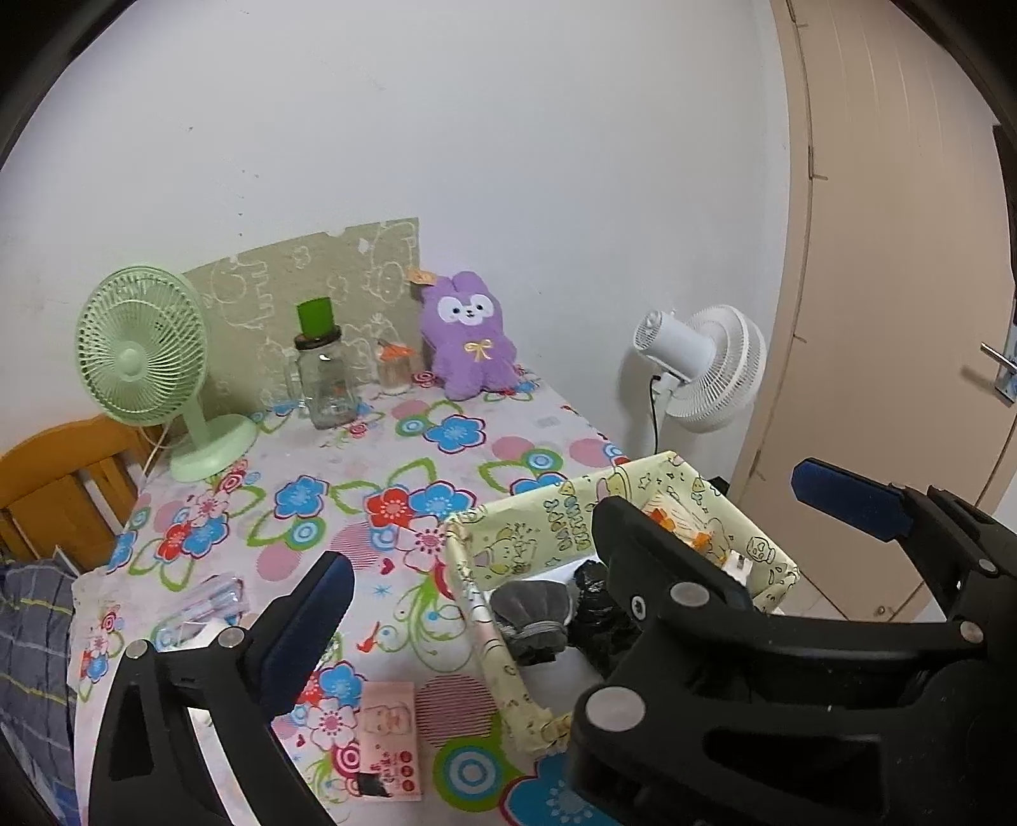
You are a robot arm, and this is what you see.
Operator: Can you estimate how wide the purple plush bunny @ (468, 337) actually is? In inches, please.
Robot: 5.3 in
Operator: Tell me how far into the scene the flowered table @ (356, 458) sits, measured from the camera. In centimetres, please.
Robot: 47.7 cm
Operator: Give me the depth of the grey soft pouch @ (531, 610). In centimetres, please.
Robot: 24.7 cm
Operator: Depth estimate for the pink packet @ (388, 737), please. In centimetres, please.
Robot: 19.5 cm
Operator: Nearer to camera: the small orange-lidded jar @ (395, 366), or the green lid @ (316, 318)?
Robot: the green lid
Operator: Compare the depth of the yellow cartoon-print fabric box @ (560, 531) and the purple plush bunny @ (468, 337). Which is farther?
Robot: the purple plush bunny
